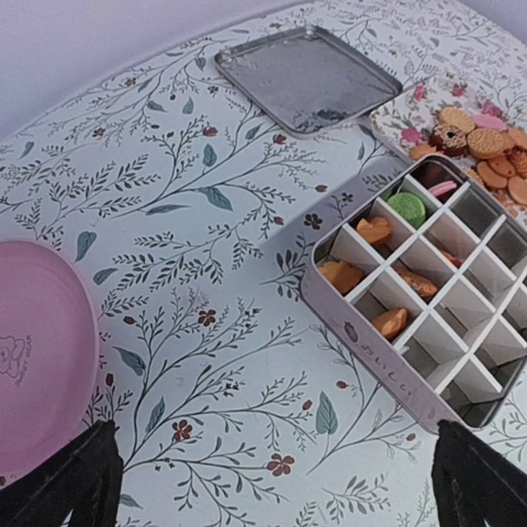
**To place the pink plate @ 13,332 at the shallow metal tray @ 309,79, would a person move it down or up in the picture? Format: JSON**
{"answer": "up"}

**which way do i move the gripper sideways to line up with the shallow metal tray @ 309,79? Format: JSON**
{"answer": "right"}

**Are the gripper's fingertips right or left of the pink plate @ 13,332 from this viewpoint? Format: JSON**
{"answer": "right"}

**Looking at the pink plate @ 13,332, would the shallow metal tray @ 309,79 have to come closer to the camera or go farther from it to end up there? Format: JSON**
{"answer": "closer"}

